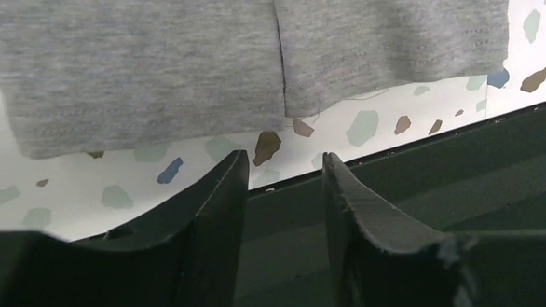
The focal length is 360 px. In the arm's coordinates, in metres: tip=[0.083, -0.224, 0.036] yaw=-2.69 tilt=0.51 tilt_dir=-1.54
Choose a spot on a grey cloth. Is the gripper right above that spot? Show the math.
Grey cloth: at (177, 6)
Spot straight below the gripper: (273, 130)
Gap right in the image ≈ -0.037 m
Gap up in the image ≈ 0.059 m
Image right, in the arm's axes = (cos(yaw), sin(yaw)) = (cos(-2.69), sin(-2.69)) = (-0.900, -0.436)
Image up, in the arm's axes = (-sin(yaw), cos(yaw)) = (0.436, -0.900)
Move = gap right × image right + gap up × image up = -0.037 × (-0.900, -0.436) + 0.059 × (0.436, -0.900) = (0.059, -0.037) m
Goal = tip + move = (0.083, -0.224) + (0.059, -0.037) = (0.142, -0.261) m
Length of the move = √(0.059² + (-0.037)²) = 0.070 m
Lined up (within 0.02 m)? 0.070 ≥ 0.02, so no
